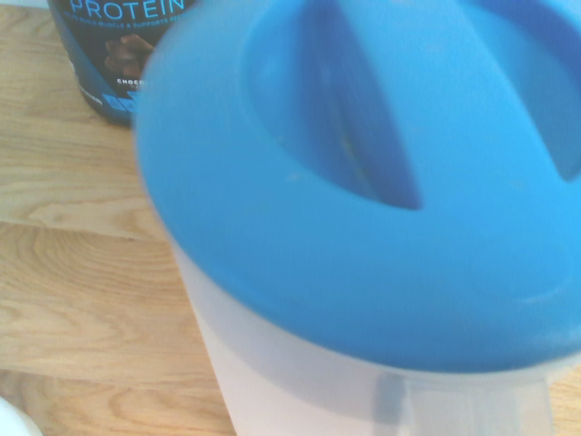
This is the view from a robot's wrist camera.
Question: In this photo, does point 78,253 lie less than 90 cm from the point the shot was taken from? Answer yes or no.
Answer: Yes

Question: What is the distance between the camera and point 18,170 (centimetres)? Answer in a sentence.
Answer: Seen from the camera, point 18,170 lies at a depth of 41.8 cm.

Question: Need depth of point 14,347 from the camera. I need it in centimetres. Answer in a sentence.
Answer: Looking through the camera, point 14,347 is about 34.2 cm away.

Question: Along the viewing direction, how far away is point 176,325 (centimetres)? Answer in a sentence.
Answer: The estimated depth of point 176,325 from the camera is 35.6 cm.

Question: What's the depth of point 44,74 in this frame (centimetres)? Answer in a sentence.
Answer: The distance from the camera to point 44,74 is 47.7 cm.

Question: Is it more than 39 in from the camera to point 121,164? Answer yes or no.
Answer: No

